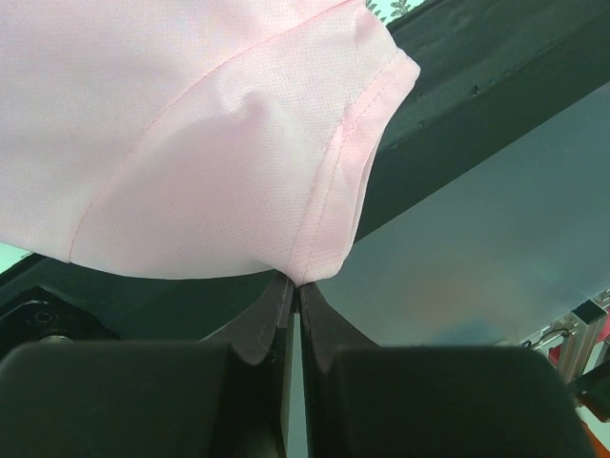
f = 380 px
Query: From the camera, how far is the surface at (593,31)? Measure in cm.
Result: ~23.0 cm
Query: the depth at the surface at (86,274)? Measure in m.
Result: ~0.208 m
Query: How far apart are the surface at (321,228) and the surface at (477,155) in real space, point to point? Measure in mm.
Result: ~172 mm
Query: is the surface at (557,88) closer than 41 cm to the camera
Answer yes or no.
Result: yes
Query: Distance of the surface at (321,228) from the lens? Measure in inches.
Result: ~5.7 in
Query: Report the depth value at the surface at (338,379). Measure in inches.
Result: ~1.3 in
